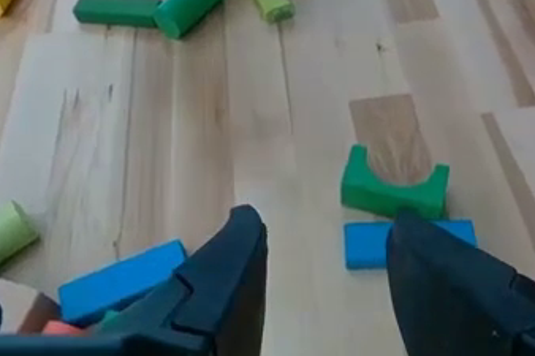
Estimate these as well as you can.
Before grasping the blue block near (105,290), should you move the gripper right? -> no
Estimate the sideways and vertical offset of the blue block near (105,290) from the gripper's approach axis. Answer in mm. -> left: 111 mm, down: 126 mm
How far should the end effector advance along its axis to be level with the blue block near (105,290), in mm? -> 155 mm
